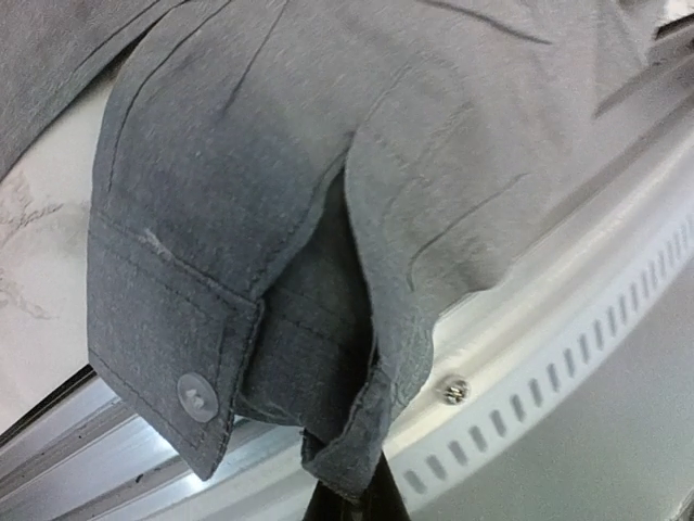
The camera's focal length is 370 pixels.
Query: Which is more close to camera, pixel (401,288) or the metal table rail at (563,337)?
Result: pixel (401,288)
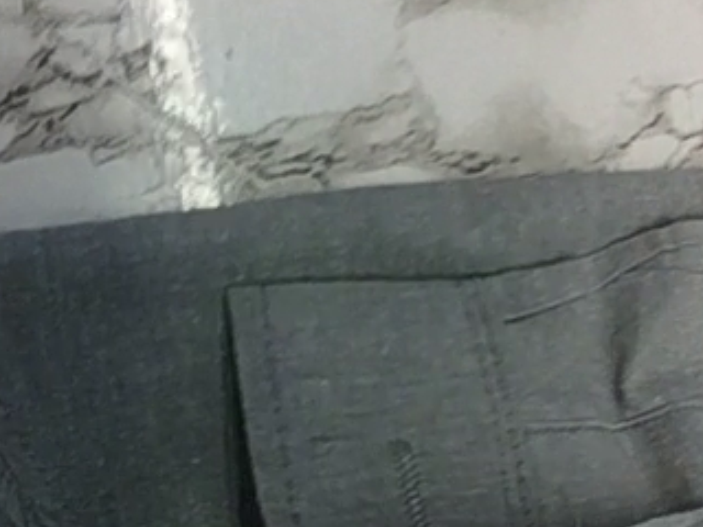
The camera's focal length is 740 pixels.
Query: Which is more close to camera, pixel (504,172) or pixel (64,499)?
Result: pixel (64,499)
